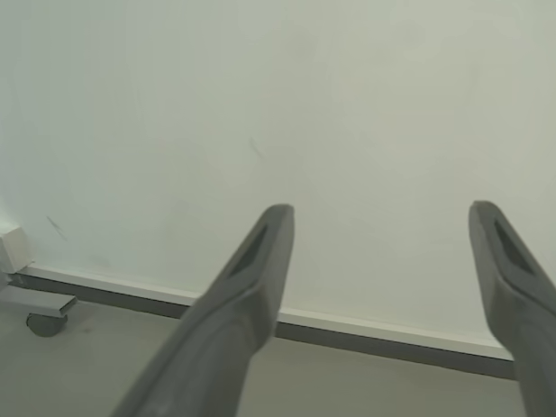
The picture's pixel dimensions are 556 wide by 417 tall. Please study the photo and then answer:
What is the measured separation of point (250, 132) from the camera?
677mm

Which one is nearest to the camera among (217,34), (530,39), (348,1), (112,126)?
(530,39)

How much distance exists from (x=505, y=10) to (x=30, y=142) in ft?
2.66

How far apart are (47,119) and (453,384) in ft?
2.63

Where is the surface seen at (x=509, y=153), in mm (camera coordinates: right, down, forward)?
(289, -71, 507)

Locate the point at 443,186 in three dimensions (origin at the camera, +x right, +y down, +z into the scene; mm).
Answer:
(222, -30, 568)

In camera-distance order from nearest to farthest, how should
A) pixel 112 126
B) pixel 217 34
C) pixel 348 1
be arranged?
pixel 348 1 < pixel 217 34 < pixel 112 126

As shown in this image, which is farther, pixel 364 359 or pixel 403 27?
pixel 364 359

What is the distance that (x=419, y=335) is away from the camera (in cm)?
67.9

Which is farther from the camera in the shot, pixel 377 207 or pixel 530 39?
pixel 377 207

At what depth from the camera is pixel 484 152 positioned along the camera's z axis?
1.713ft

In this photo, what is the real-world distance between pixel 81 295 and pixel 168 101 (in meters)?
0.48

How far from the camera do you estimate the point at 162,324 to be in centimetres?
90.9

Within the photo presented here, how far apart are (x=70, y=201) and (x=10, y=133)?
153 millimetres

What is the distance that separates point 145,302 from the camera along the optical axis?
3.070 feet

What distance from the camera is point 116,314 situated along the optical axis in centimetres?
96.2

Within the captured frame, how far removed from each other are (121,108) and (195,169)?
14.6 centimetres

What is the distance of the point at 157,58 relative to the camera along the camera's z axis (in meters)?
0.70

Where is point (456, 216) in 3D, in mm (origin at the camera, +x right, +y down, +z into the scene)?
(244, 11, 576)

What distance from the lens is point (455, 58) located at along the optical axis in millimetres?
496

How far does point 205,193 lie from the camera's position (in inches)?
30.03

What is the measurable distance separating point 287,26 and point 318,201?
0.24m

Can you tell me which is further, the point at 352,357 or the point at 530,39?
the point at 352,357
